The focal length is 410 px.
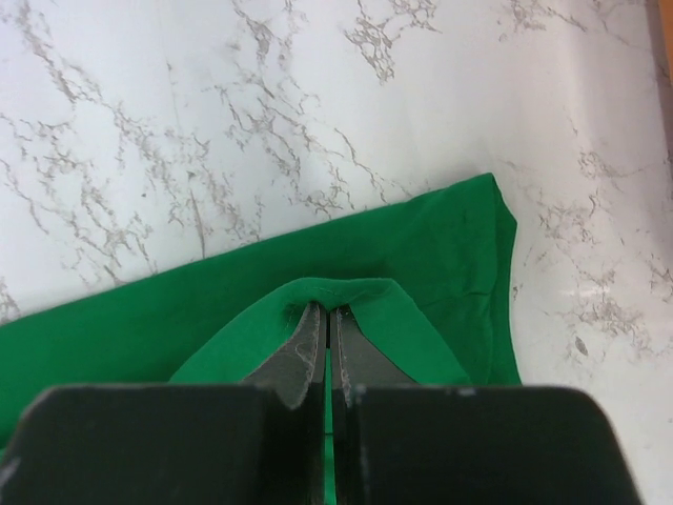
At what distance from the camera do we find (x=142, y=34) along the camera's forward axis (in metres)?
0.30

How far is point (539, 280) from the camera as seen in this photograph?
0.27 m

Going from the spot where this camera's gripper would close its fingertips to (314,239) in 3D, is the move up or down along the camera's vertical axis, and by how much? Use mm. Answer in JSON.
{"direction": "up", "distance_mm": 30}

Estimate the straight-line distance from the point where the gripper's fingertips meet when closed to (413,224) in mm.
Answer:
142

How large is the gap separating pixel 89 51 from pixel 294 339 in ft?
1.02

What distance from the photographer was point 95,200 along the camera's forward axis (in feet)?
0.96

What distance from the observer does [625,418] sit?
266 millimetres

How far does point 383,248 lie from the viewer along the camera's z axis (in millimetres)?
274

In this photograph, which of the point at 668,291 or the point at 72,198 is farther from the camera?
the point at 72,198

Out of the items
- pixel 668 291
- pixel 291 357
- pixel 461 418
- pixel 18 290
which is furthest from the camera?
pixel 18 290

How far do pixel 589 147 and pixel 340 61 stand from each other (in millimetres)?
182

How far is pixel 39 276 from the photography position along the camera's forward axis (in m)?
0.29

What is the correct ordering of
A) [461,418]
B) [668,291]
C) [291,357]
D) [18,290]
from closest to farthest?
[461,418] → [291,357] → [668,291] → [18,290]

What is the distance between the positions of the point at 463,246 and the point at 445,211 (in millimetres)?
25

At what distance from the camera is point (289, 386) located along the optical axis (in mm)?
75

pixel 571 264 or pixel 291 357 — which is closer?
pixel 291 357

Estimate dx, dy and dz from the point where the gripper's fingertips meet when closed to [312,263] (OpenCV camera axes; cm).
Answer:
(-1.3, -1.4, 12.9)

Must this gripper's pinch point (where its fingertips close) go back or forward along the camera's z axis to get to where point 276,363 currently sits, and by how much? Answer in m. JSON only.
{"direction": "back", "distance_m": 0.060}

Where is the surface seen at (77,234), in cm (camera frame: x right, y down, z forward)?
(-18.4, -1.4, 29.2)

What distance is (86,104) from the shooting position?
29.9cm

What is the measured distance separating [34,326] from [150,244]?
10.0cm

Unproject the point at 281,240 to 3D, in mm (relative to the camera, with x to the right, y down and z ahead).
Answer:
(-36, -9, 281)

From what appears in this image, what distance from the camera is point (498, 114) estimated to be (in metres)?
0.28

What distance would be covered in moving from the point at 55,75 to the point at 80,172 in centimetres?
7.7

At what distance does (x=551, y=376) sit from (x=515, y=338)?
0.110 ft

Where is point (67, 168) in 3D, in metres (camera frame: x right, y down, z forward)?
(-0.194, -0.062, 0.296)

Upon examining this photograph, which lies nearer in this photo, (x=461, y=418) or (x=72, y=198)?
(x=461, y=418)
